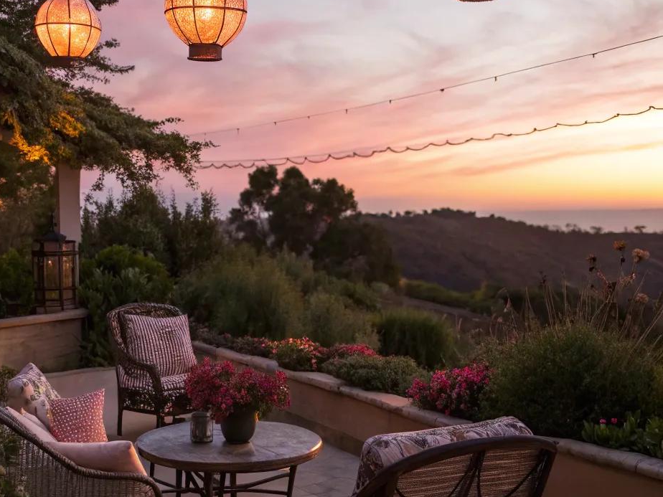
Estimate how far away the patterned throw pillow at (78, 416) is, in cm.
398.4
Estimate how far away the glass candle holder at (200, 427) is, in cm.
416.0
